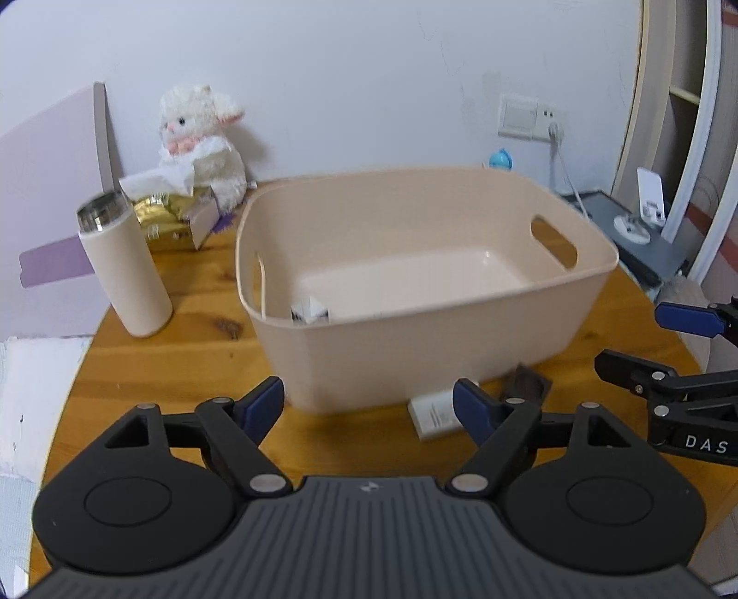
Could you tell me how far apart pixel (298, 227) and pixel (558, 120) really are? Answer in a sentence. The distance is about 63.5 centimeters.
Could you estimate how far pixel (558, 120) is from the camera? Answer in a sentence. It's 59.6 centimeters away.
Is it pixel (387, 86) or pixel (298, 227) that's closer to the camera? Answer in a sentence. Pixel (298, 227) is closer to the camera.
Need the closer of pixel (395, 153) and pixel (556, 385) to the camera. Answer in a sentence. Pixel (556, 385) is the nearer one.
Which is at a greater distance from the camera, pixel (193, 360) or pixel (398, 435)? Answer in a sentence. Pixel (193, 360) lies farther out.
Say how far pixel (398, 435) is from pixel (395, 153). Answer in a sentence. It's about 54.3 centimeters.
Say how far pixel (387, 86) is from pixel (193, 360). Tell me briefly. Close to 54.2 centimeters.
